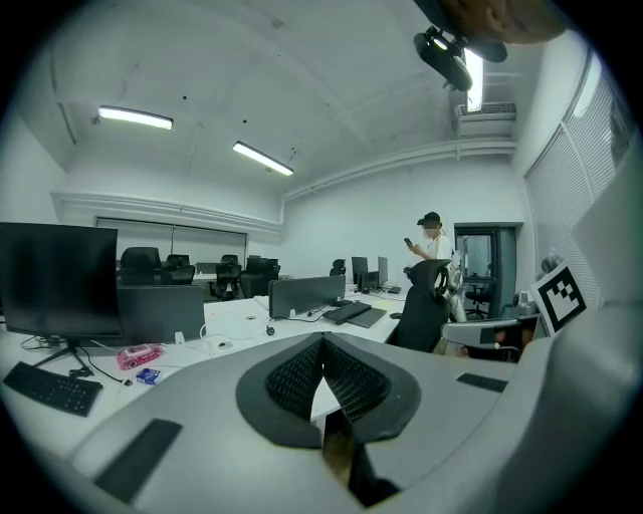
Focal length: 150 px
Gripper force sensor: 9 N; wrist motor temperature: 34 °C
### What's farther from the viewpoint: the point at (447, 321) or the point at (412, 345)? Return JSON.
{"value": "point at (412, 345)"}

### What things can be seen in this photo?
Monitors, keyboards, desks, office chairs, ceiling lights, a person, a doorway, a black and white square marker

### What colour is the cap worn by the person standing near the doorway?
Black

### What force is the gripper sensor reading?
The gripper force sensor reads 9 N.

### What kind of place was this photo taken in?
It was taken in an office with white walls and rows of desks.

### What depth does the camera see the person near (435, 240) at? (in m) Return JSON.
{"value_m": 1.38}

